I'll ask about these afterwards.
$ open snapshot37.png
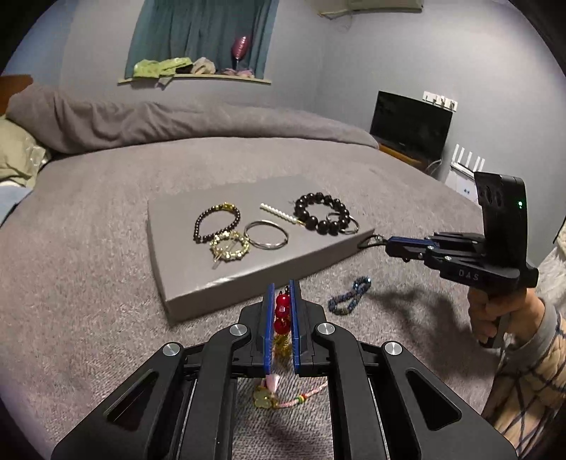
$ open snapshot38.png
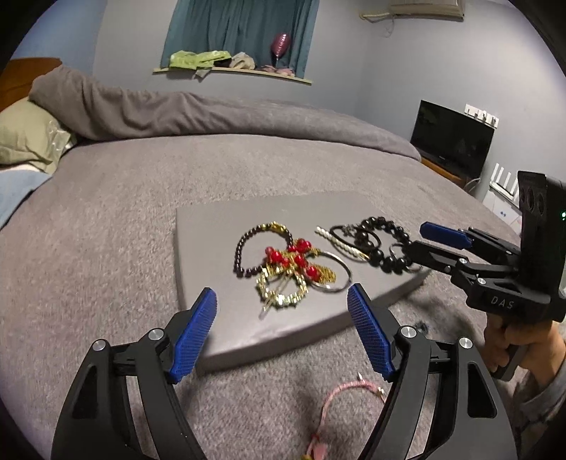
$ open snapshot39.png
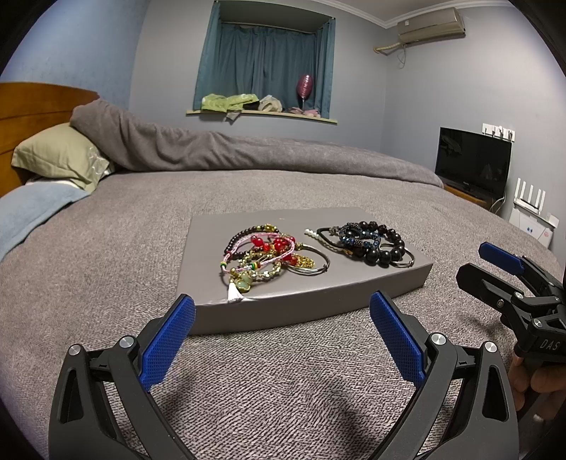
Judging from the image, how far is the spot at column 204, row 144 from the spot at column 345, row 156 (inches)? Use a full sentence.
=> In the real scene, the spot at column 204, row 144 and the spot at column 345, row 156 are separated by 22.5 inches, point to point.
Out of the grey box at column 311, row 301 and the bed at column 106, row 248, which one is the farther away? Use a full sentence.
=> Comparing the grey box at column 311, row 301 with the bed at column 106, row 248, the object at greater depth is the bed.
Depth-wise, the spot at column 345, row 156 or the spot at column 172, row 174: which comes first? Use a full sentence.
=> Comparing the spot at column 345, row 156 and the spot at column 172, row 174, the smaller distance from the camera belongs to the spot at column 172, row 174.
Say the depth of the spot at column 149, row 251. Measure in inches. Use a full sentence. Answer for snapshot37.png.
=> Along the camera's viewing axis, the spot at column 149, row 251 is 9.0 inches out.
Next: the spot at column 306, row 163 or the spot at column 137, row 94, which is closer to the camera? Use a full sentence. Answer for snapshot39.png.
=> In the depth comparison of the spot at column 306, row 163 and the spot at column 137, row 94, the closer one is the spot at column 306, row 163.
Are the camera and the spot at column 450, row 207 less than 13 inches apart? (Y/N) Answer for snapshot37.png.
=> N
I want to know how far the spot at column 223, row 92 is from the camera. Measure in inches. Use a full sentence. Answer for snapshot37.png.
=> The camera is separated from the spot at column 223, row 92 by 71.8 inches.
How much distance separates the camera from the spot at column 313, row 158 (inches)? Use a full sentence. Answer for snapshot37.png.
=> The scene depth at the spot at column 313, row 158 is 25.9 inches.
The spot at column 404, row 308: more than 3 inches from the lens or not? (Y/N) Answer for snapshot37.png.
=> Y
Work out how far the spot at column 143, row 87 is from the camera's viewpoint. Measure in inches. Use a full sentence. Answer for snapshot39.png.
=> The scene depth at the spot at column 143, row 87 is 57.6 inches.
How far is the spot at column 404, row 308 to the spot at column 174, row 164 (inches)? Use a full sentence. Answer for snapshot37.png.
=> The spot at column 404, row 308 and the spot at column 174, row 164 sit about 21.9 inches from each other.
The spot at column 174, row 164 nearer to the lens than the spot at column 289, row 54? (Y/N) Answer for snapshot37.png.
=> Y
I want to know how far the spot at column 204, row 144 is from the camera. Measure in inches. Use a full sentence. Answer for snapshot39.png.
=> From where the picture was taken, the spot at column 204, row 144 is about 29.8 inches away.
